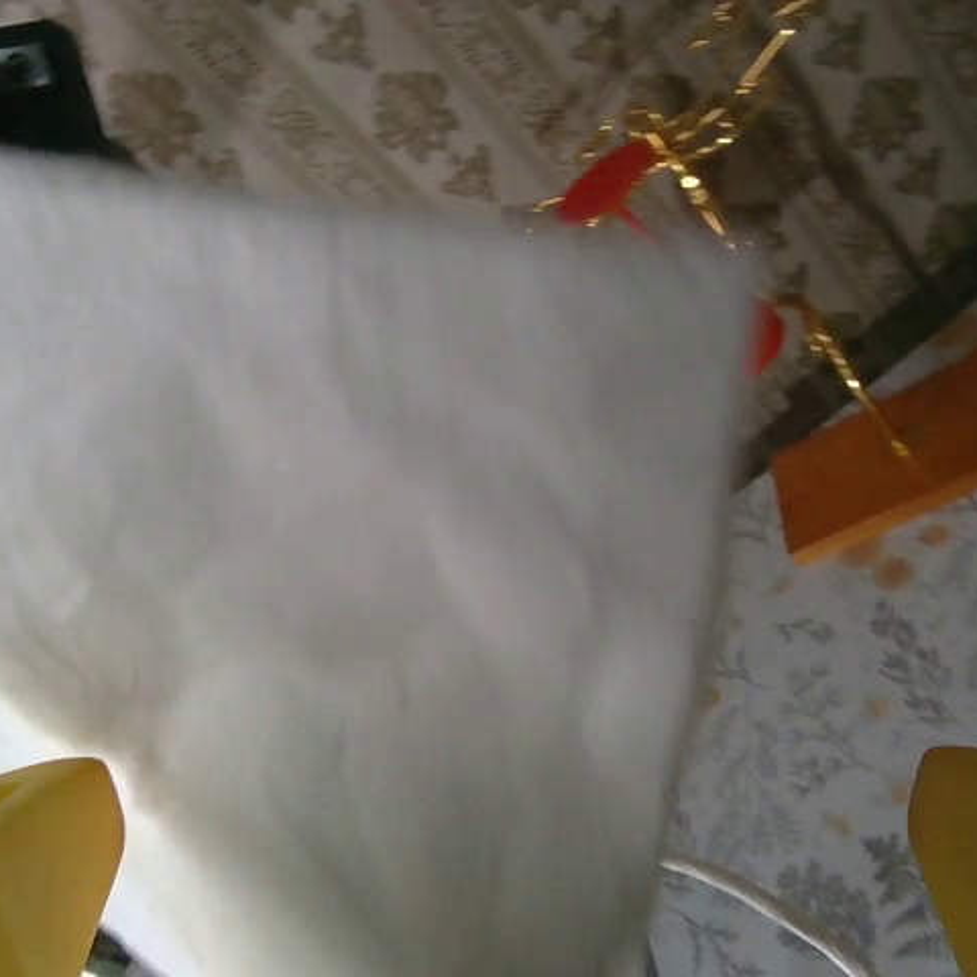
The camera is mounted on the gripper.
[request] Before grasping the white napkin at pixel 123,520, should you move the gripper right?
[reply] no
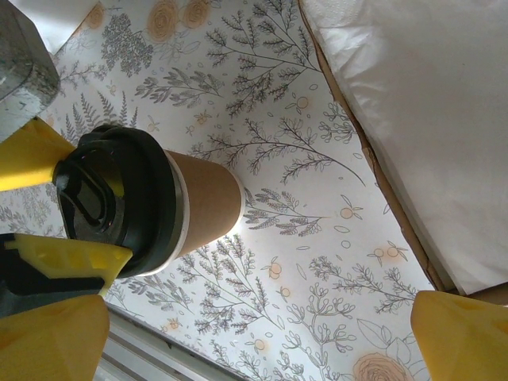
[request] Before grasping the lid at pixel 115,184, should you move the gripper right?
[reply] no
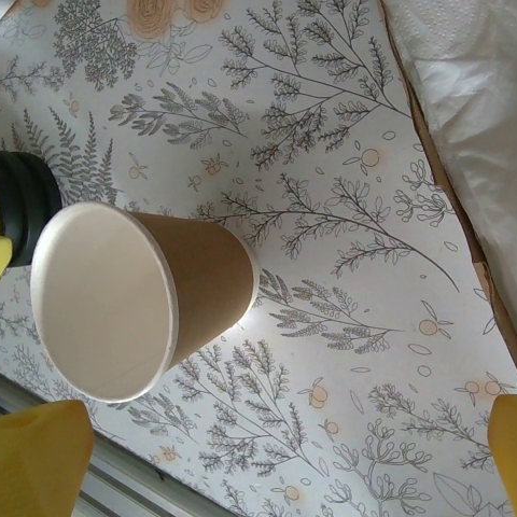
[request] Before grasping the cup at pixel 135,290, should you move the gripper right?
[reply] no
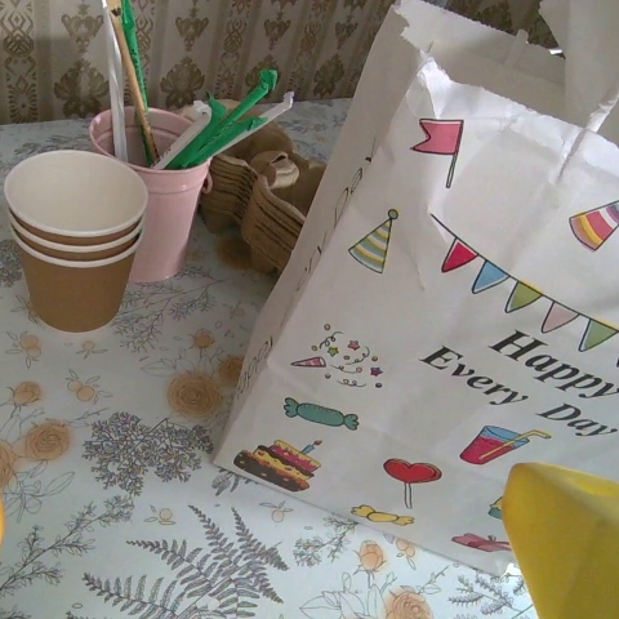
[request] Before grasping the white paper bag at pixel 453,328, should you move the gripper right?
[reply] yes
